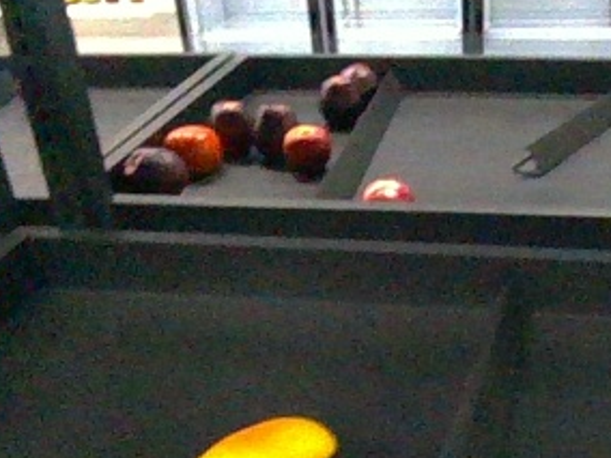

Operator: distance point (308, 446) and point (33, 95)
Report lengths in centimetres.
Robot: Approximately 56.4 cm.
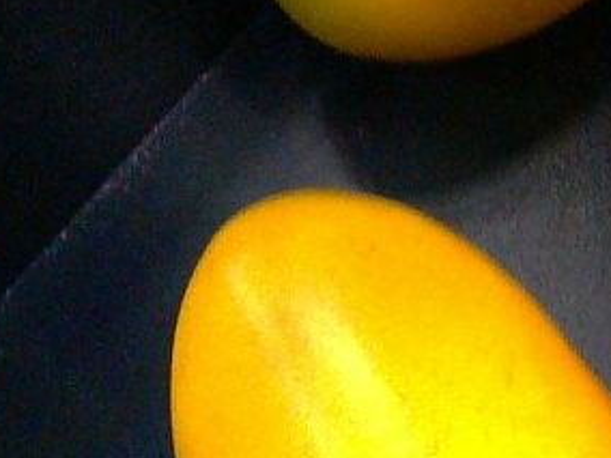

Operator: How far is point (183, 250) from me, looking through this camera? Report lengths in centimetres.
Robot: Maybe 16.2 cm.
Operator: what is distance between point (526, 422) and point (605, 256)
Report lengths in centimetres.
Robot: About 7.0 cm.
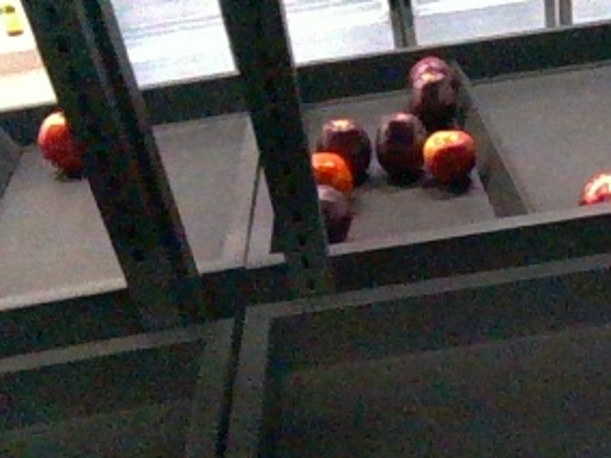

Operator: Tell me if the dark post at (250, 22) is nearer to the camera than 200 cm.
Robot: yes
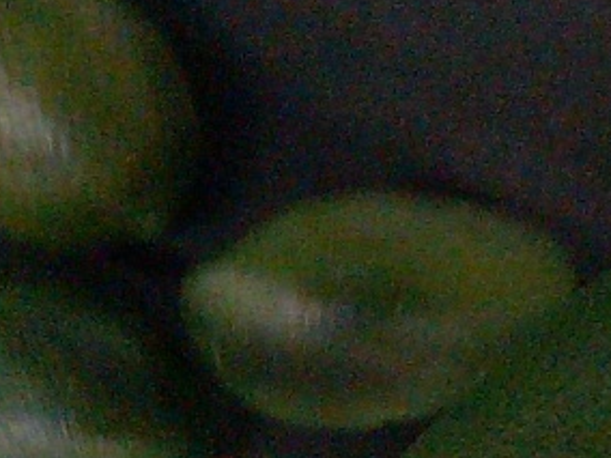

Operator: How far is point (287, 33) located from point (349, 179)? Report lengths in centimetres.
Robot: Straight line: 5.3 cm.
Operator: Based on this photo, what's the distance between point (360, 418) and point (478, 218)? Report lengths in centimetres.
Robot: Straight line: 5.7 cm.
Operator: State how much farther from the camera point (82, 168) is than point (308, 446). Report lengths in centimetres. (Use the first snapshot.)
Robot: Point (82, 168) is 37.2 cm farther back.
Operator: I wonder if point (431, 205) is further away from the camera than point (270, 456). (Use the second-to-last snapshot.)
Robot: yes
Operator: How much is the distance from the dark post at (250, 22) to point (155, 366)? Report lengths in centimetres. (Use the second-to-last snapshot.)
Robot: roughly 34.3 cm
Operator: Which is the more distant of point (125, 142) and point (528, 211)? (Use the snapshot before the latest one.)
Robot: Point (528, 211) is deeper.
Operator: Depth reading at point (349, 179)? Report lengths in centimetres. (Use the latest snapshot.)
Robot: Somewhere near 24.7 cm.
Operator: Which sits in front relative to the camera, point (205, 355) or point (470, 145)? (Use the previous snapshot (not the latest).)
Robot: Point (205, 355) is nearer.
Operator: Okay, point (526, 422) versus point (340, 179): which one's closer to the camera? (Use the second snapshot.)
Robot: The closer one is point (526, 422).
